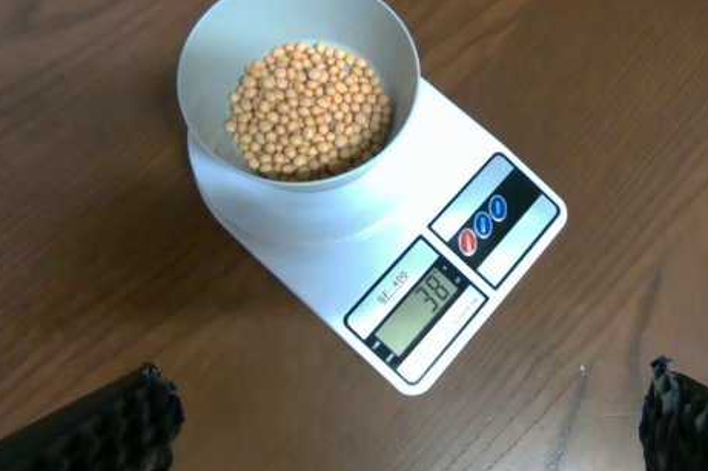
### Figure out whether the bowl at x=307, y=8 lies left or right of the hand. Use a full sentence.
In the photo, the bowl at x=307, y=8 is found to the left of the gripper.

### sideways offset the white scale at x=403, y=249 vs gripper
Use a full sentence.
The horizontal offset in the image from the tool tip to the white scale at x=403, y=249 is 0.005 meters to the left.

### how far do I still have to push forward to be even with the bowl at x=307, y=8
Use a full sentence.
The remaining forward travel before the fingers are even with the bowl at x=307, y=8 is 0.235 meters.

### gripper pushed 0.09 meters where it points... still short of the white scale at x=403, y=249? Answer yes or no.
Yes.

